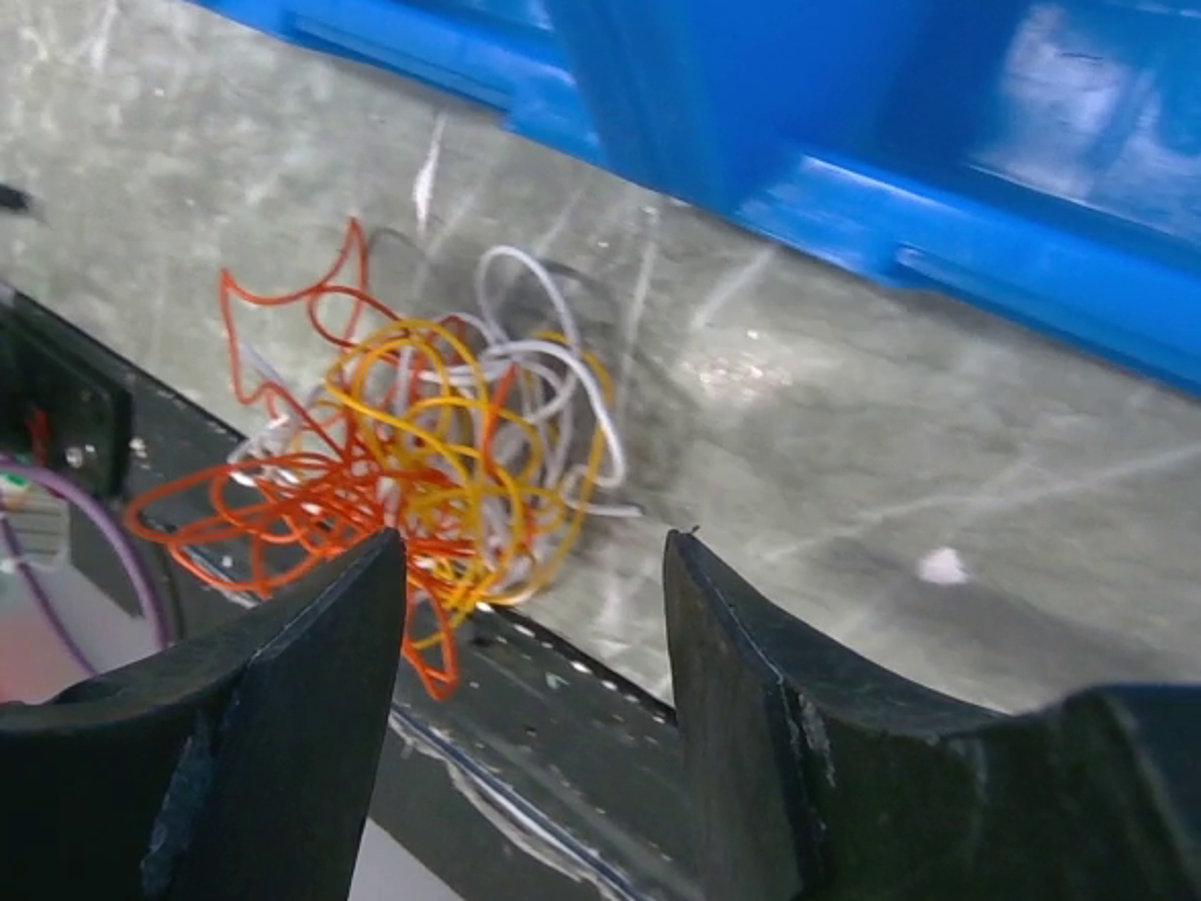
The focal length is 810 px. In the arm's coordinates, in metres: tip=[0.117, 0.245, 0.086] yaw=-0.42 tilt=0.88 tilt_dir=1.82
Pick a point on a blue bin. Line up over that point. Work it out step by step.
Blue bin: at (977, 129)
Spot straight below the gripper: (716, 469)
Gap right in the image: about 0.054 m
Gap up in the image: about 0.078 m
Image right, in the arm's axes = (cos(yaw), sin(yaw)) = (cos(-0.42), sin(-0.42)) = (0.913, -0.408)
Image up, in the arm's axes = (-sin(yaw), cos(yaw)) = (0.408, 0.913)
Move = gap right * image right + gap up * image up = 0.054 * (0.913, -0.408) + 0.078 * (0.408, 0.913) = (0.081, 0.049) m
Target = tip + move = (0.117, 0.245) + (0.081, 0.049) = (0.198, 0.294) m
Length of the move = sqrt(0.081^2 + 0.049^2) = 0.095 m
Lined up to begin with (within 0.02 m)? 0.095 >= 0.02, so no
